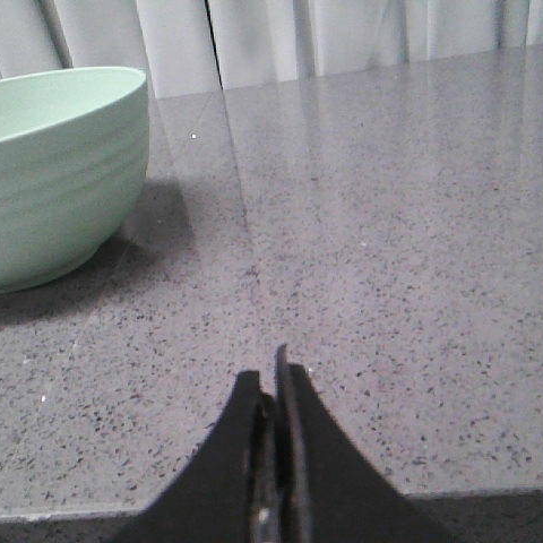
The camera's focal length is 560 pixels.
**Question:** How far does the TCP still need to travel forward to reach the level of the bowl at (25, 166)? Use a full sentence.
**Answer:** Counting only the direction the gripper points, the bowl at (25, 166) is ahead of the jaw tips by 0.155 m.

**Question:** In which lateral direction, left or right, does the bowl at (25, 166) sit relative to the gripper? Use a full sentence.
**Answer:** To grasp the bowl at (25, 166), the jaws have to slide left.

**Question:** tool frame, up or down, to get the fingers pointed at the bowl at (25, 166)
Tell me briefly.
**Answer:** Shift up.

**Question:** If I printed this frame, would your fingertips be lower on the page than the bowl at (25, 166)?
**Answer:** Yes.

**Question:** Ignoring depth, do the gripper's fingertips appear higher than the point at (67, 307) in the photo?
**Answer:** No.

